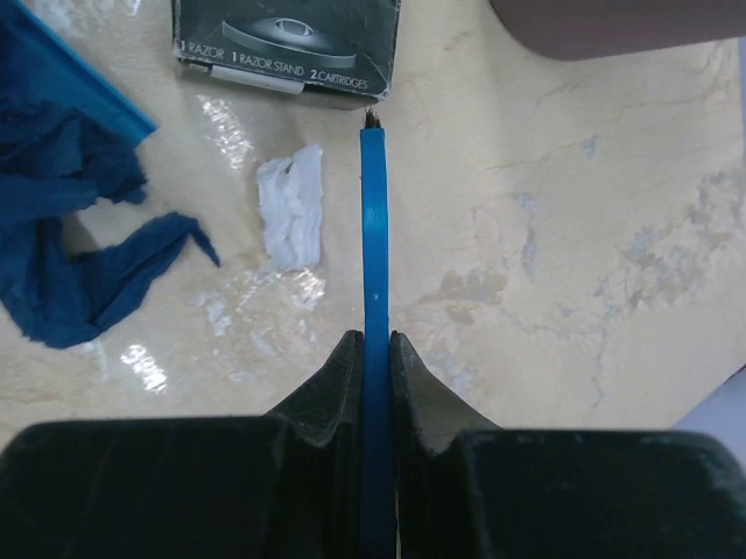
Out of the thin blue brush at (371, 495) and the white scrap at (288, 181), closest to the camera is the thin blue brush.
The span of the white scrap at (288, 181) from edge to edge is 1.4 inches.
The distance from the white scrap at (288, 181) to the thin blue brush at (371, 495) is 7.9 inches.
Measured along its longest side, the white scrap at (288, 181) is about 2.6 inches.
